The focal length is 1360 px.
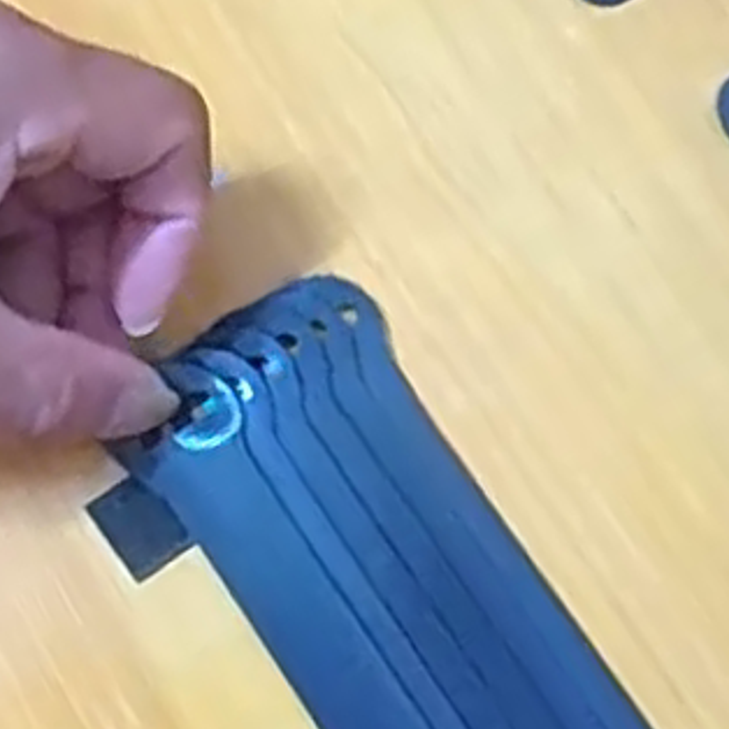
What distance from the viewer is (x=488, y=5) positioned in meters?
0.310

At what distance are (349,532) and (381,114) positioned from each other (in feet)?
0.303

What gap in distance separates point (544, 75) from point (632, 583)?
0.114 m

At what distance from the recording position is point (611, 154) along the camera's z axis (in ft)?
1.000

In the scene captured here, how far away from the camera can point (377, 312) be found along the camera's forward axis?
11.53 inches

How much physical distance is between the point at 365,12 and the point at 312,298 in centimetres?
6.9

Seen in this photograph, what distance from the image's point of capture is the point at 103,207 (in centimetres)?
27.1

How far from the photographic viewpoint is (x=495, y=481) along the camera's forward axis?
287mm

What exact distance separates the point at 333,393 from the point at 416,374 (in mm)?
18

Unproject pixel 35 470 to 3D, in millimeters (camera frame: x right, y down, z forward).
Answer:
(-67, 22, 280)

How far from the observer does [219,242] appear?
0.949 feet

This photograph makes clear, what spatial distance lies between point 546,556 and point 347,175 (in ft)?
0.303

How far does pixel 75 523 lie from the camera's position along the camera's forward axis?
28.2 centimetres

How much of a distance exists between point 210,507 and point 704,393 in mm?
107

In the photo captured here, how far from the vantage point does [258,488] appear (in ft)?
0.928

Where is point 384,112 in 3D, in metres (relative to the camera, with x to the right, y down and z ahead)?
(0.004, -0.056, 0.302)

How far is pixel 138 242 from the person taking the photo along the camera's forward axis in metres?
0.263

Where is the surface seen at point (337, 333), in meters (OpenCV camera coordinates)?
(-0.006, -0.007, 0.290)
